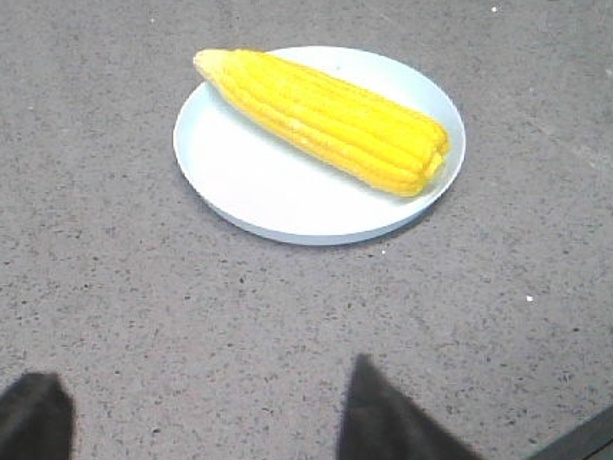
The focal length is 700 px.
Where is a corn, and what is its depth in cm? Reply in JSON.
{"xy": [384, 144], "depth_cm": 40.8}
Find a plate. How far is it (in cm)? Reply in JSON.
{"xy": [269, 188], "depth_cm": 44.0}
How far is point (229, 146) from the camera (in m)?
0.467
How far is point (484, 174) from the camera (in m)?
0.440
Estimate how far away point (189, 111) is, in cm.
47.3
